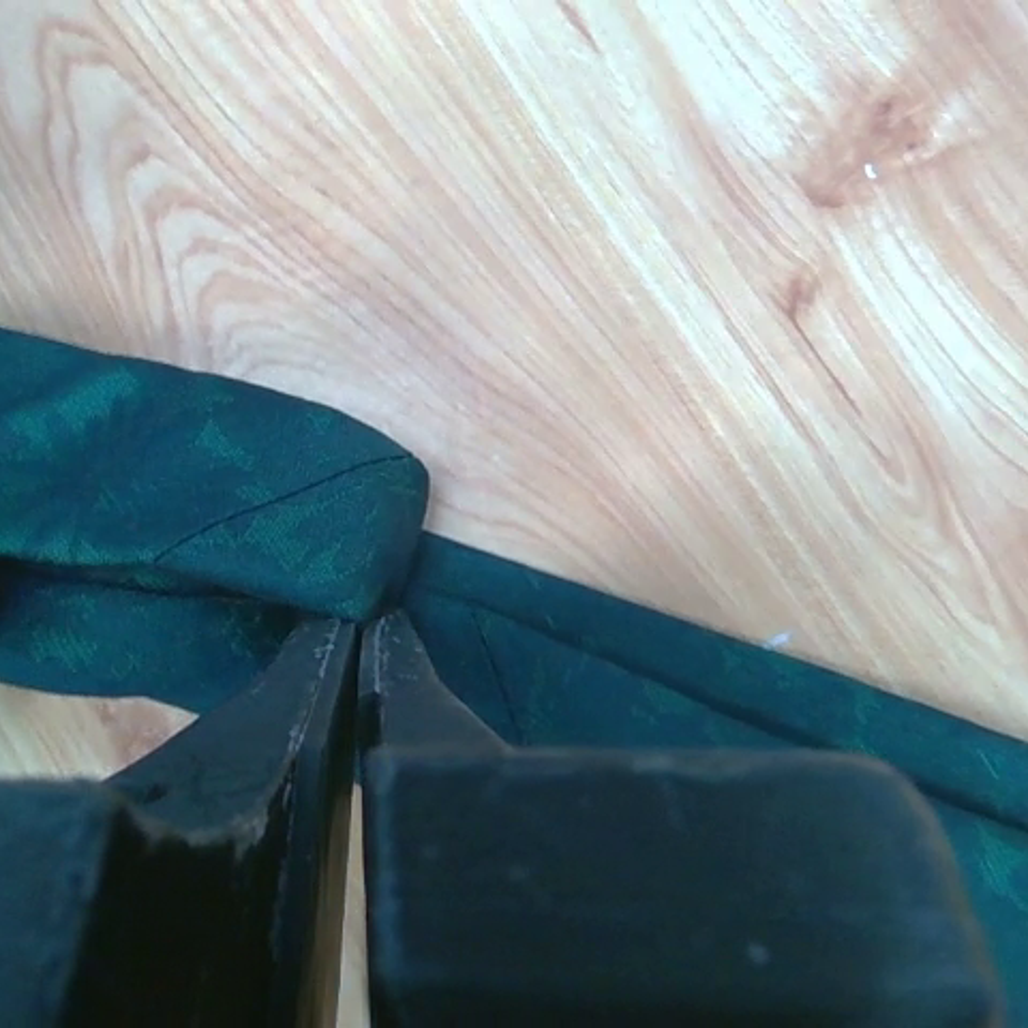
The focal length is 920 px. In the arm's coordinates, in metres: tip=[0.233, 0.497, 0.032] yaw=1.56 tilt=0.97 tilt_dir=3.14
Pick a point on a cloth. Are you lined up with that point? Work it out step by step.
Cloth: at (170, 504)
Spot straight below the gripper: (366, 618)
Offset right in the picture ≈ -0.029 m
Offset up in the picture ≈ 0.019 m
Picture right, in the arm's axes = (cos(yaw), sin(yaw)) = (cos(1.56), sin(1.56)) = (0.011, 1.000)
Picture up, in the arm's axes = (-sin(yaw), cos(yaw)) = (-1.000, 0.011)
Move = offset right × picture right + offset up × picture up = -0.029 × (0.011, 1.000) + 0.019 × (-1.000, 0.011) = (-0.019, -0.029) m
Target = tip + move = (0.233, 0.497) + (-0.019, -0.029) = (0.214, 0.468) m
Length of the move = √((-0.019)² + (-0.029)²) = 0.035 m
Lined up (within 0.02 m)? 0.035 ≥ 0.02, so no
